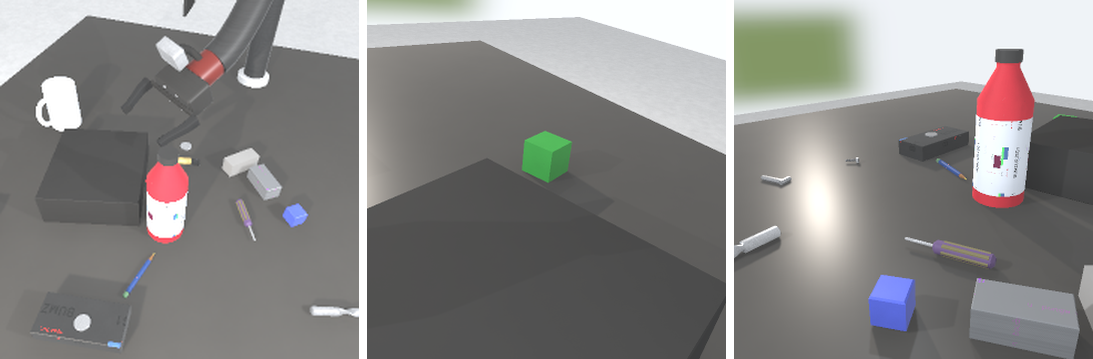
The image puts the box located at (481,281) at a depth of 20.6 cm.
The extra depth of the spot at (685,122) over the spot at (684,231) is 242.1 cm.
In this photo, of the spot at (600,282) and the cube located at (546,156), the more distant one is the cube located at (546,156).
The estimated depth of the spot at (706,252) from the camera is 35.1 cm.
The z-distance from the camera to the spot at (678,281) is 22.3 cm.
